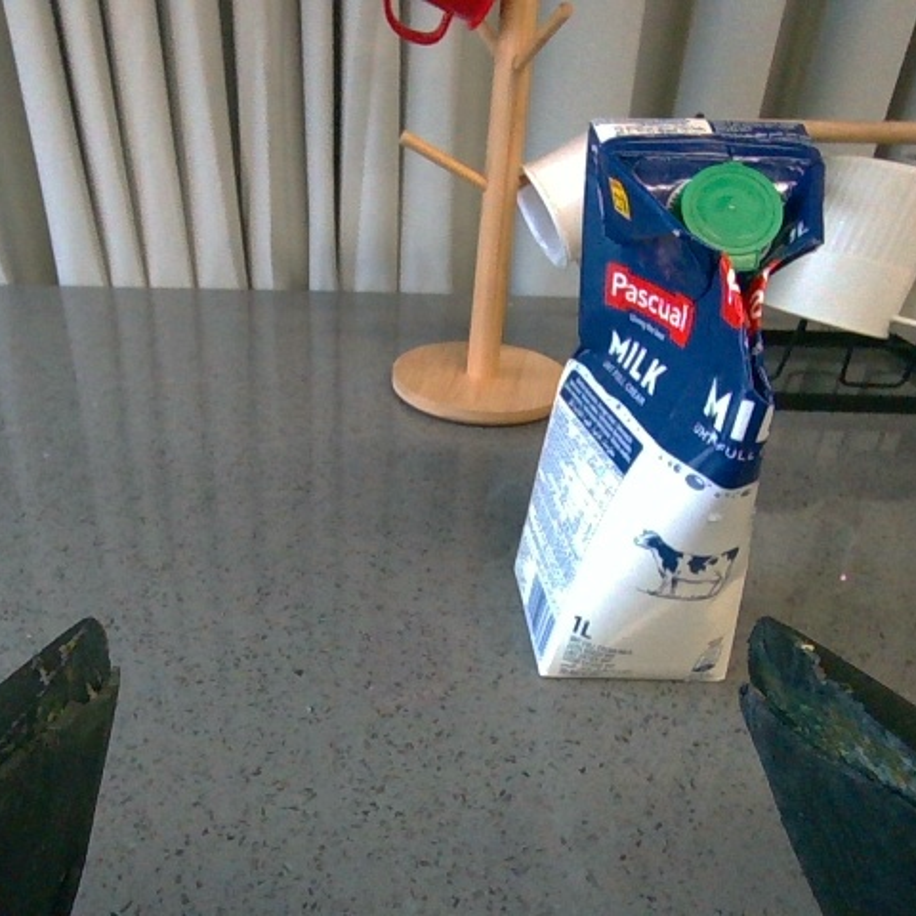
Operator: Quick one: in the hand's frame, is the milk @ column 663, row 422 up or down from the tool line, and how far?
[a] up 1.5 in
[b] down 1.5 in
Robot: b
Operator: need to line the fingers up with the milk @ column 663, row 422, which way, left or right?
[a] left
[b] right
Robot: b
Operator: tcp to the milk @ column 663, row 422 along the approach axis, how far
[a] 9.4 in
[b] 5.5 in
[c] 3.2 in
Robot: b
